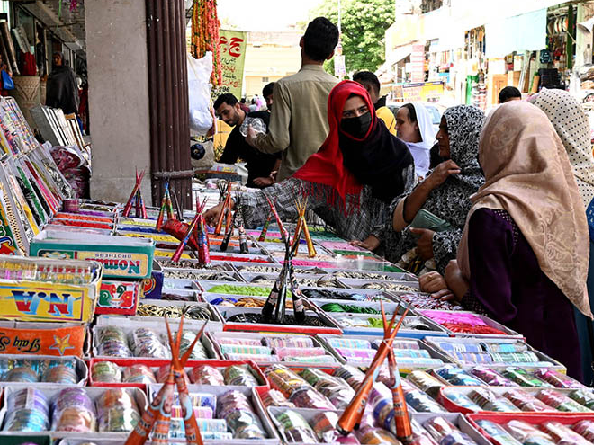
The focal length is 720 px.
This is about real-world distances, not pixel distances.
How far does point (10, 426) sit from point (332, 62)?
4376 cm

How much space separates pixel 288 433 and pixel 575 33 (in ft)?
65.6

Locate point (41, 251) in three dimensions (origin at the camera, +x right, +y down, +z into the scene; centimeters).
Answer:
(-89, 10, 248)

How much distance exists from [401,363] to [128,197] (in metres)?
3.47

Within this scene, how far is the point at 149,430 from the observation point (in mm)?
1294

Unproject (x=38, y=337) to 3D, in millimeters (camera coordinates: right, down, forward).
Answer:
(-696, 310, 1921)

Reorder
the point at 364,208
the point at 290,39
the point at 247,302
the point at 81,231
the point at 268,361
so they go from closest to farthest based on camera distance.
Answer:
the point at 268,361, the point at 247,302, the point at 81,231, the point at 364,208, the point at 290,39

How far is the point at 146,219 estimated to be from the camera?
4.48m

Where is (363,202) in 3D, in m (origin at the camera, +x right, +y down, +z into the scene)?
(0.41, -0.12, 4.46)

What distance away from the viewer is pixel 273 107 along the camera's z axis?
5.25m

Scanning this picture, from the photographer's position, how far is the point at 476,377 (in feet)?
7.10

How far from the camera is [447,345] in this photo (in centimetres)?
245

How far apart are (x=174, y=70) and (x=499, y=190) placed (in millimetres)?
3048

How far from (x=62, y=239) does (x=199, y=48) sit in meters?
5.47

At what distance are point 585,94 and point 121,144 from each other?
15.0m

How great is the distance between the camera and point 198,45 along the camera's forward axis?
781 centimetres

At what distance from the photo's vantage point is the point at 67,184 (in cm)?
496

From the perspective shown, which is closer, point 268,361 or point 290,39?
point 268,361

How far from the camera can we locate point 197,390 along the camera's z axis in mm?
1767

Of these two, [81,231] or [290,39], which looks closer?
[81,231]

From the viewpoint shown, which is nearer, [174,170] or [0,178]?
[0,178]

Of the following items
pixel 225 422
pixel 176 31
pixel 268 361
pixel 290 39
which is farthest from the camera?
pixel 290 39

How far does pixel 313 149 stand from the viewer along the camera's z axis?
5.33 metres
